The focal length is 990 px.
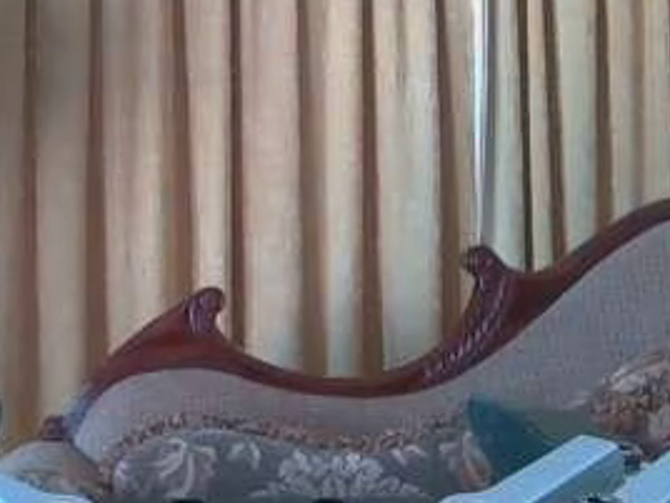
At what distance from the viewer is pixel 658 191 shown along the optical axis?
269.4 centimetres

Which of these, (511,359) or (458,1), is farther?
(458,1)

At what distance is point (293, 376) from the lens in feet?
6.733

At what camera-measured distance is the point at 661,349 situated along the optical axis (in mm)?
1956

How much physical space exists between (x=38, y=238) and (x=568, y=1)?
5.010 feet

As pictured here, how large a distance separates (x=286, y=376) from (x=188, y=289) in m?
0.568

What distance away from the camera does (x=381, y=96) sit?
2584mm

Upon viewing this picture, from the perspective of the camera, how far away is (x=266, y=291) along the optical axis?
2554 mm

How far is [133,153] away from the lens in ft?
8.195

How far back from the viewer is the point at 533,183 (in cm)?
266.5

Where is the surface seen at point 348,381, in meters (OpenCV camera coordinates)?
(0.022, 0.265, 2.067)

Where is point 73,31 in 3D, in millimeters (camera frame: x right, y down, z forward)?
(-679, -573, 2475)

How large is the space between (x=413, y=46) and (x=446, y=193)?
1.277ft

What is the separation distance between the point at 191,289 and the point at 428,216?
2.082ft

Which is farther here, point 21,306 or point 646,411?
point 21,306

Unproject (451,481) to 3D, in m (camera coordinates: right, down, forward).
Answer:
(0.196, 0.399, 1.795)

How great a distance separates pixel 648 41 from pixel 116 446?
5.860 feet

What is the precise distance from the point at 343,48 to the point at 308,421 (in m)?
1.058

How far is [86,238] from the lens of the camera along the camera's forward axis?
98.86 inches

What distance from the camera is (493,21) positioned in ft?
8.552

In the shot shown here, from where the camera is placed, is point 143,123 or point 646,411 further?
point 143,123
